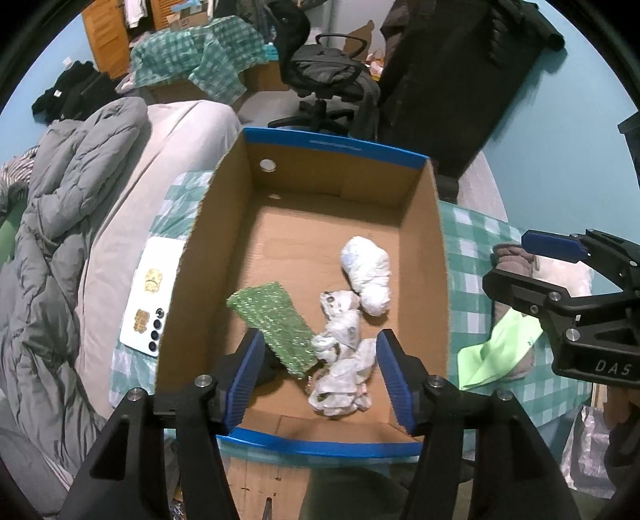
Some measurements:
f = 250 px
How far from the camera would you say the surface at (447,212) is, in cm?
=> 36.5 cm
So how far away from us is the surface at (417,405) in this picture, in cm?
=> 6.8 cm
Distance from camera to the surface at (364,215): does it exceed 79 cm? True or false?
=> False
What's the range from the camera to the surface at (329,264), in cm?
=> 31.4 cm
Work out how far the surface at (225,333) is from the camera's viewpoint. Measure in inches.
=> 10.7 in
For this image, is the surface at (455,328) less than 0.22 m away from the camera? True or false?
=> False
